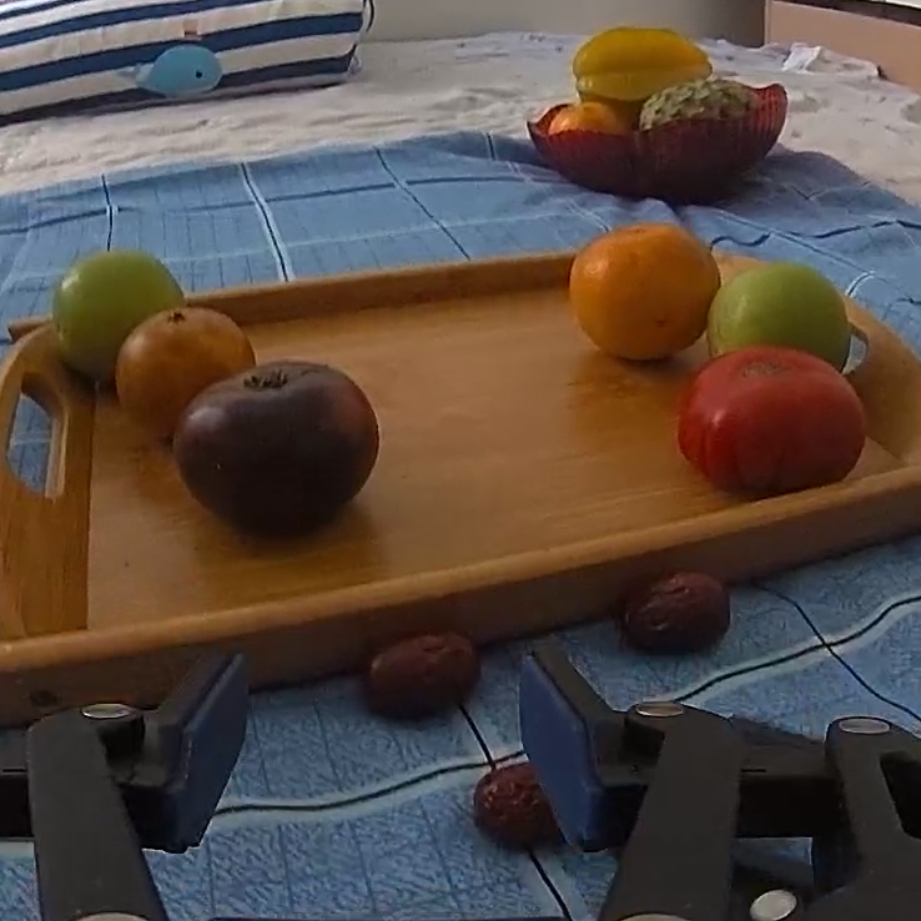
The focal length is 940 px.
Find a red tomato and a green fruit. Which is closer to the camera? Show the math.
Red tomato: pixel (770, 424), depth ~ 28.4 cm
Green fruit: pixel (105, 295), depth ~ 36.3 cm
Depths: 28.4 < 36.3
Closer to the camera: red tomato
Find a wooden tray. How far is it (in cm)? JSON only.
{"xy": [534, 486], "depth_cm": 31.7}
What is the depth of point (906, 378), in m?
0.334
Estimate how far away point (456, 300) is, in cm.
46.4
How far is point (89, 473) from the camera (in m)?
0.328
